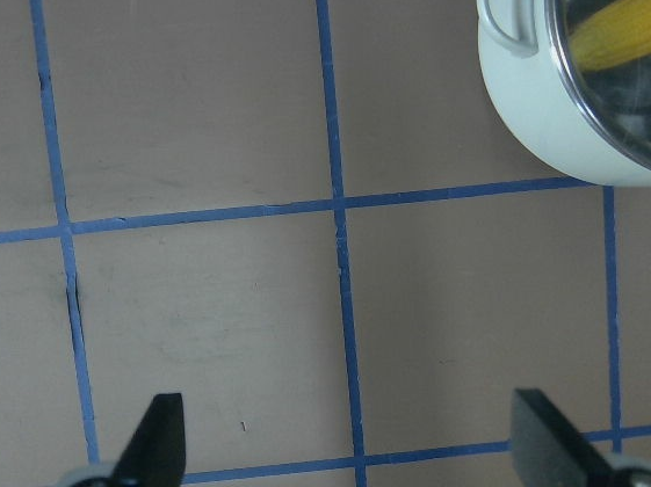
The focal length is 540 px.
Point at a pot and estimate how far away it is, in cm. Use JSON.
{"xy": [593, 124], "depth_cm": 33.6}
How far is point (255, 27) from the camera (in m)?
0.454
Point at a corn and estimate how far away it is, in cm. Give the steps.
Location: (629, 29)
Edge pixels: (613, 2), (641, 56)
Apparent span = sqrt((641 - 613)^2 + (56 - 2)^2) = 61 px
Actual span ≈ 4.3 cm
Depth = focal length * actual span / apparent span = 540 * 4.3 / 61 = 38.1 cm
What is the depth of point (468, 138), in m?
0.466
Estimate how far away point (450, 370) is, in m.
0.482
